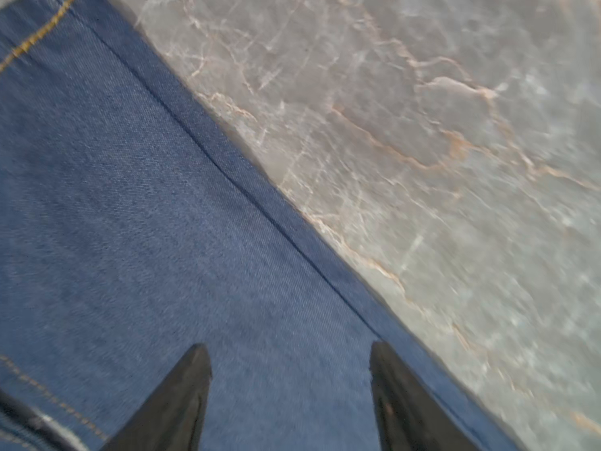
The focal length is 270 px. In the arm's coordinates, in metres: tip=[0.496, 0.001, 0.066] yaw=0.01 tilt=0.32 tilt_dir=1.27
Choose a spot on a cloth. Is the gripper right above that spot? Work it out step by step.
Cloth: pixel (96, 240)
Spot straight below the gripper: (271, 291)
Error right in the picture: about -0.087 m
Error up in the picture: about 0.028 m
Picture right, in the arm's axes = (cos(yaw), sin(yaw)) = (cos(0.01), sin(0.01)) = (1.000, 0.010)
Picture up, in the arm's axes = (-sin(yaw), cos(yaw)) = (-0.010, 1.000)
Move = error right * picture right + error up * picture up = -0.087 * (1.000, 0.010) + 0.028 * (-0.010, 1.000) = (-0.087, 0.027) m
Goal = tip + move = (0.496, 0.001) + (-0.087, 0.027) = (0.409, 0.028) m
Length of the move = sqrt((-0.087)^2 + 0.027^2) = 0.091 m
Lined up (within 0.02 m)? 0.091 >= 0.02, so no
